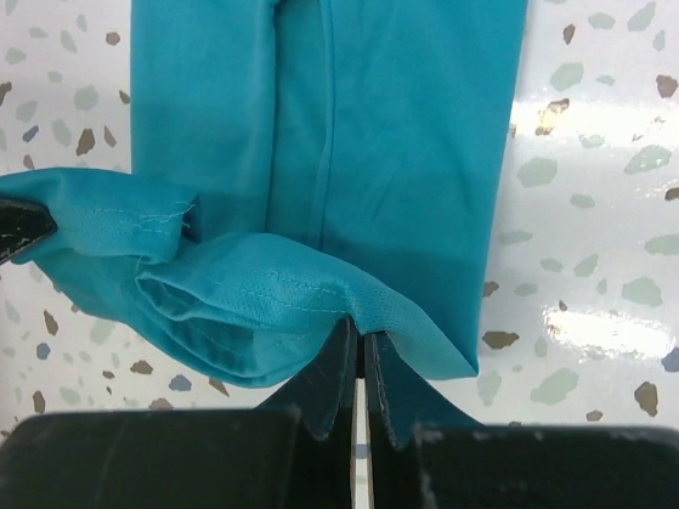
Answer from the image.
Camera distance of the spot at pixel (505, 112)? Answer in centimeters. Somewhere near 23.3 centimeters.
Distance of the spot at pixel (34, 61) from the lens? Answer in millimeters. Its depth is about 326 millimeters.
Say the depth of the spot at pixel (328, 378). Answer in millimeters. Somewhere near 94 millimeters.
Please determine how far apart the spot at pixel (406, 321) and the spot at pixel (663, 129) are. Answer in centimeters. Roughly 17.1 centimeters in a straight line.
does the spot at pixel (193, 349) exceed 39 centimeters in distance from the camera nope
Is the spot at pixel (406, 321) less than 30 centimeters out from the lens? yep
